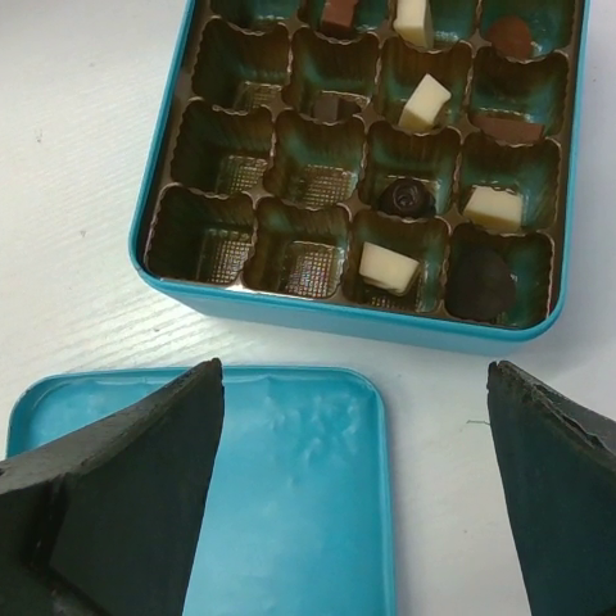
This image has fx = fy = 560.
| fingertip distance (the white block @ <386, 270>) | 11 cm. |
| the dark chocolate @ <507, 32> left-right relation to gripper | Right. |
